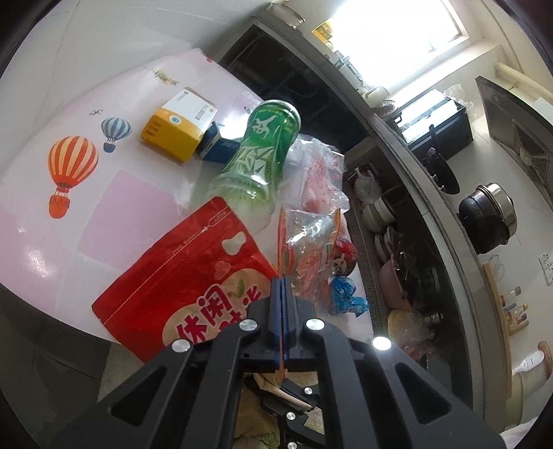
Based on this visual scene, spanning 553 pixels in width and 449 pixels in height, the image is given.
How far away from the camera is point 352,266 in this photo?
11.23 inches

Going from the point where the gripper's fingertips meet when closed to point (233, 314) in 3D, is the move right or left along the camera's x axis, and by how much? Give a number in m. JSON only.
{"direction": "left", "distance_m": 0.032}

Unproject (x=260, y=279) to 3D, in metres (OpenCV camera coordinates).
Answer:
(-0.013, 0.039, 0.171)

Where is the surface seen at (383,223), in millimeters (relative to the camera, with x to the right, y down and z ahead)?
(541, -48, 986)

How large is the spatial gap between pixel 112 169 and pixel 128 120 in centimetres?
8.5

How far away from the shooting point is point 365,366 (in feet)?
0.20

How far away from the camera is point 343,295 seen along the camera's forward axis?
268 millimetres

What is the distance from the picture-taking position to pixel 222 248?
15.7 centimetres

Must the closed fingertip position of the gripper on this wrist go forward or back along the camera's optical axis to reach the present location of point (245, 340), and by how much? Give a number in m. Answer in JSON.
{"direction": "back", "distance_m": 0.059}

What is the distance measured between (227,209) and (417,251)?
47.23 inches

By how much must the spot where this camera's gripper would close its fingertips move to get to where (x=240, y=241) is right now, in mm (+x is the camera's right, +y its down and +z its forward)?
(-28, -28, 37)

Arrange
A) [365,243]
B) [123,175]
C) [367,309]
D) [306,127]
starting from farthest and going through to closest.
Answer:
[306,127]
[365,243]
[367,309]
[123,175]

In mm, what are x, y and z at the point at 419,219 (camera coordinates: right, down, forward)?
(908, -82, 1130)

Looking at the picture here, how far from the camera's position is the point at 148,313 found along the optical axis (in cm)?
11.7

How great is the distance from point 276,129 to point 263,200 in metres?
0.10

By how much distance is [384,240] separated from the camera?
0.95 metres

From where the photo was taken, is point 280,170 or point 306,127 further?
point 306,127

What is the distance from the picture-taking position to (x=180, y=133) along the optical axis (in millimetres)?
205

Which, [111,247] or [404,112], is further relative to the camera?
[404,112]

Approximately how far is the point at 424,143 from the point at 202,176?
135.1cm

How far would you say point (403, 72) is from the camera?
116.2 centimetres

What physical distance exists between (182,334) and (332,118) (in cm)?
160.5

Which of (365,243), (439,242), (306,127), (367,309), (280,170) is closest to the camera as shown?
(280,170)

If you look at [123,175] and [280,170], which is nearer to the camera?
[123,175]

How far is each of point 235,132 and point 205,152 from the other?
4.8 cm

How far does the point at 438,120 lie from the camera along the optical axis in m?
1.01

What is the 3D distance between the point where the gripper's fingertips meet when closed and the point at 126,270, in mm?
115
